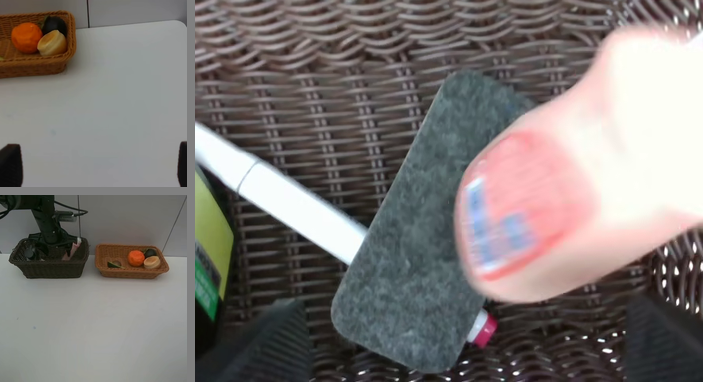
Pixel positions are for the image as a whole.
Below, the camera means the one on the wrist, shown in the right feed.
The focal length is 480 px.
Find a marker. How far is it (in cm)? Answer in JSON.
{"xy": [291, 199], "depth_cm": 19.1}
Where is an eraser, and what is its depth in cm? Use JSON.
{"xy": [426, 231], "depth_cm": 17.9}
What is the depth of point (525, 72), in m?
0.20
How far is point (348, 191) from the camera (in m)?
0.21
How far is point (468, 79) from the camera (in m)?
0.19
